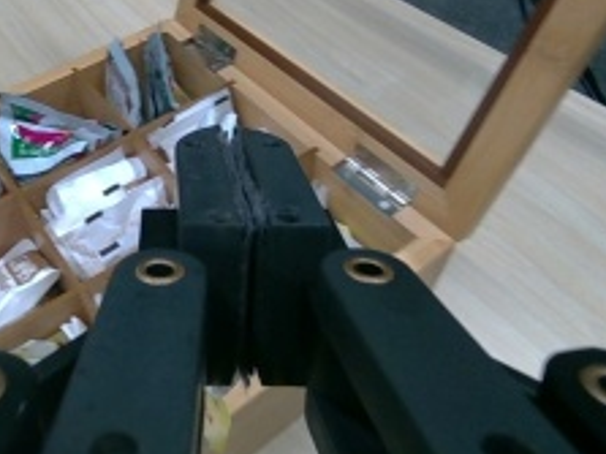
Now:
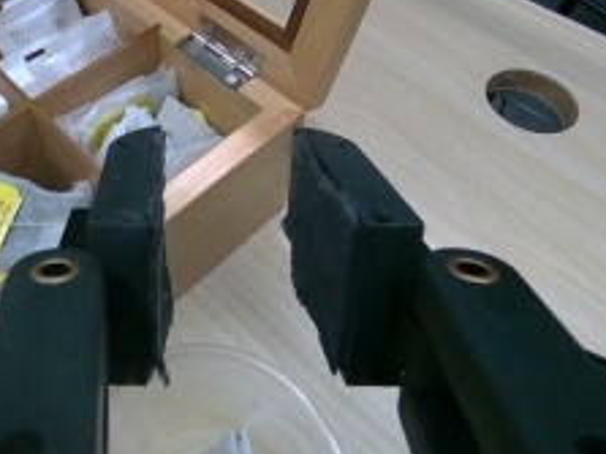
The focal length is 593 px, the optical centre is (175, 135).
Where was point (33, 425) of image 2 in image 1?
on the gripper
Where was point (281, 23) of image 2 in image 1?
[435, 159]
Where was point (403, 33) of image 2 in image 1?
[528, 158]
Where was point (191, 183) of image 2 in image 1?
hidden
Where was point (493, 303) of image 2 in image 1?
on the gripper
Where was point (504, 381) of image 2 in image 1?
on the gripper
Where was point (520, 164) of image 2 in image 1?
out of view
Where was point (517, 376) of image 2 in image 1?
on the gripper
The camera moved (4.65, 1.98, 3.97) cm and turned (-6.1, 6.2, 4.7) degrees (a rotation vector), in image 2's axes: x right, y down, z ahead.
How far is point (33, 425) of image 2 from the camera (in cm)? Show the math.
In image 1: it moves with the camera, so can't triangulate
Depth by eye ≈ 5.0 cm
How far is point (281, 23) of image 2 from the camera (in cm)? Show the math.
In image 1: (435, 159)
Lens distortion: small
Without the rotation = (435, 159) rotated by (6.1, -6.2, -4.7) degrees = (361, 78)
Parallax in x = 361 - 281 = 80 px
Pixels from centre = 361 - 175 = 186 px
Depth = (focal length × move right - pixels from centre × move ahead) / parallax = (593 × 4.65 - 186 × 3.97) / 80 = (2757.45 - 738.42) / 80 = 2019.03 / 80 = 25.2 cm
